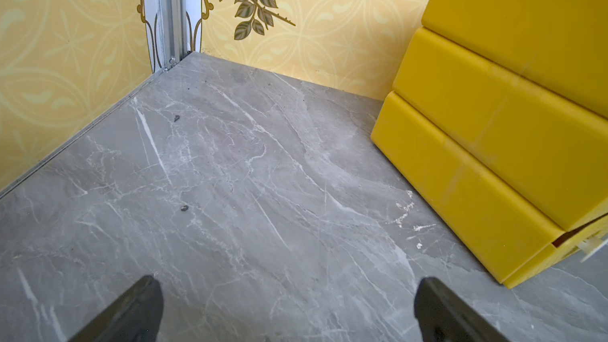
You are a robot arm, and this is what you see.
**Find the distance between the pulled-out yellow plastic drawer seen at (577,164) and the camera.**
184 millimeters

**Relative to where the hand is now, is the pulled-out yellow plastic drawer seen at (577,164) left or right?**
right

